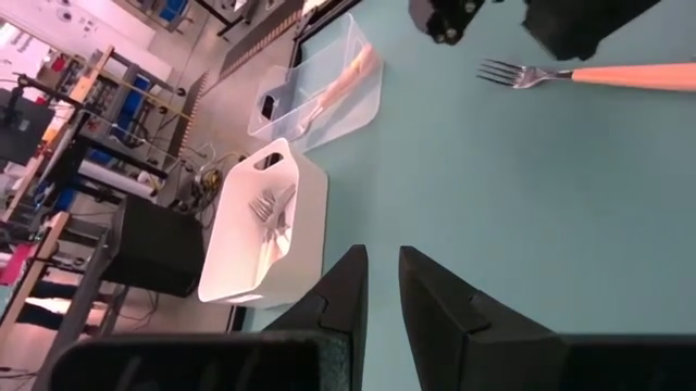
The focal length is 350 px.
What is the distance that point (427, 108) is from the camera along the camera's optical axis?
406 millimetres

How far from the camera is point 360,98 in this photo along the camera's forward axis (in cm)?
50.2

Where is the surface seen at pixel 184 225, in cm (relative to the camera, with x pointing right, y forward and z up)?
(-122.2, 257.1, -19.5)

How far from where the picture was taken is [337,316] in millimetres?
63

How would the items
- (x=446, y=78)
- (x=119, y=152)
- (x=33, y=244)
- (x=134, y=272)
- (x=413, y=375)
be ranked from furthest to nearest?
(x=119, y=152), (x=33, y=244), (x=134, y=272), (x=446, y=78), (x=413, y=375)

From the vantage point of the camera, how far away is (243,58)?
11.904ft

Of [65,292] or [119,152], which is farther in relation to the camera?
[119,152]

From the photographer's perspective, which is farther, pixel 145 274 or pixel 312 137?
pixel 145 274

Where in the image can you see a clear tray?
[327,87]

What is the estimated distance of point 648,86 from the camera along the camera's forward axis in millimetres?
255

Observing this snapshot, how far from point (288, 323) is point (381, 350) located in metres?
0.288

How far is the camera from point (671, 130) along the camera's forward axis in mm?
238

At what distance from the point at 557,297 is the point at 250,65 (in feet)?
11.998

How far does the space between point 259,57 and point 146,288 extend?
229.7 centimetres

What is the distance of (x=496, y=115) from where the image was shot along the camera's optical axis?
1.112ft

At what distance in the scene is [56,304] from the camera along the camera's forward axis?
251.3cm

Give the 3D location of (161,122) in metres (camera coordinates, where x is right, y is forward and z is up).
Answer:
(-2.377, 4.387, 0.962)

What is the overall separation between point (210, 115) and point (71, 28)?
8.333 feet

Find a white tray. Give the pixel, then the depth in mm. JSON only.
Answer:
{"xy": [266, 222], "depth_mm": 517}
